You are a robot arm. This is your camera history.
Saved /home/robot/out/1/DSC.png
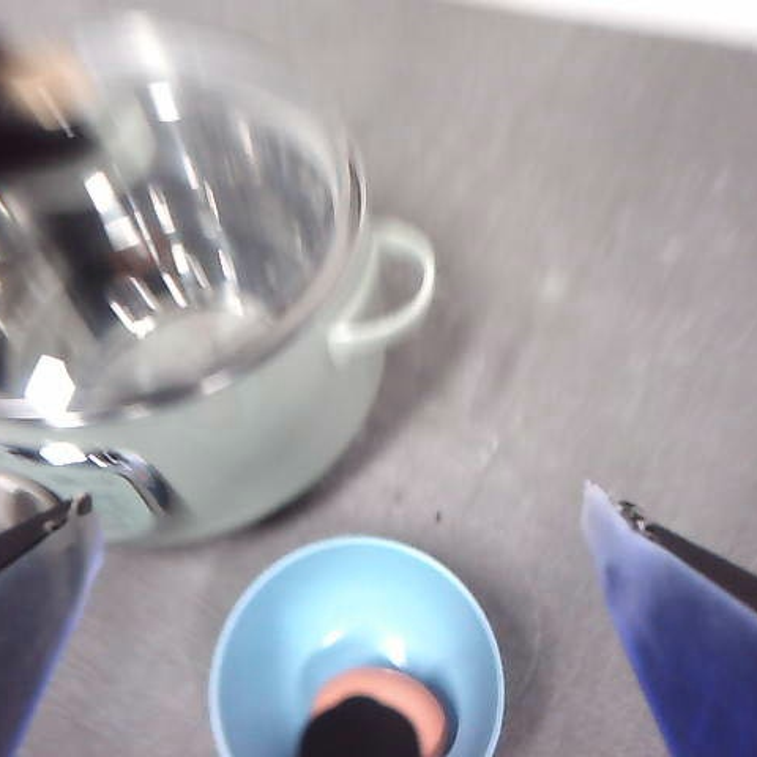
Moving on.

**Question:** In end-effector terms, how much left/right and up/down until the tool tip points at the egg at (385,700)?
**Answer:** 1.6 cm to the right and 16.7 cm down

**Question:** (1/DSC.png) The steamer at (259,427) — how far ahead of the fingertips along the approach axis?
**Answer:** roughly 17.1 cm

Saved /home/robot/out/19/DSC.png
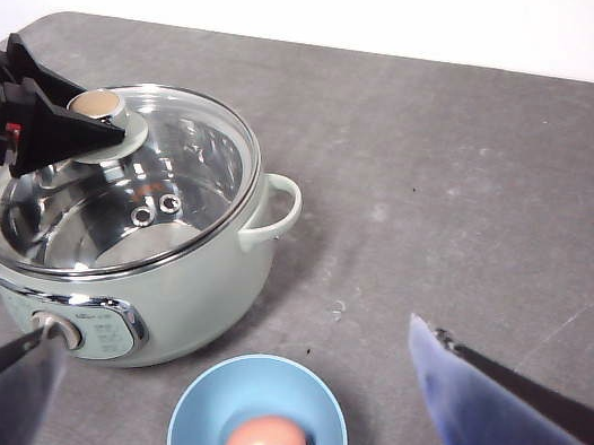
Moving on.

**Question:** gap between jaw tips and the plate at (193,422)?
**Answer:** roughly 26.2 cm

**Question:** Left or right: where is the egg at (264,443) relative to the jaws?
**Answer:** right

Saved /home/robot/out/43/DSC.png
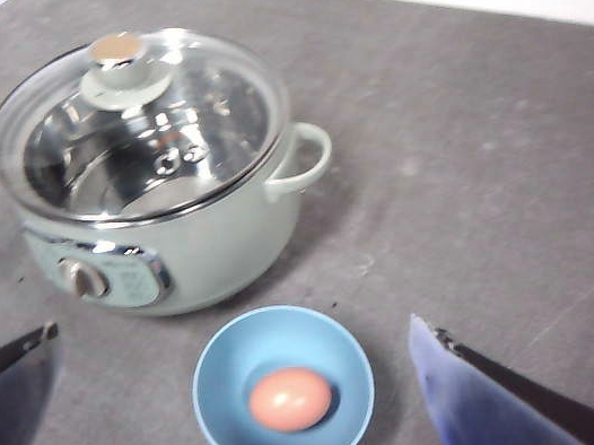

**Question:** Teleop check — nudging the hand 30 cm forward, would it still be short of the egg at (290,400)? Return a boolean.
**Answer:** false

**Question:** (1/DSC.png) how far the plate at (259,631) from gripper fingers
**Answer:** roughly 21.2 cm

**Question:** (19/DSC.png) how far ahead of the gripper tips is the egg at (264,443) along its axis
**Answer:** roughly 16.5 cm

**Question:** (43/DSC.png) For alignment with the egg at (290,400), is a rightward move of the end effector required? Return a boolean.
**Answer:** true

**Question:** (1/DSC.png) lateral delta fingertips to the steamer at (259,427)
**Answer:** 3.9 cm to the left

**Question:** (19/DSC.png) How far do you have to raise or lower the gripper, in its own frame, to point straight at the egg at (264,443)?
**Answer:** 18.9 cm down

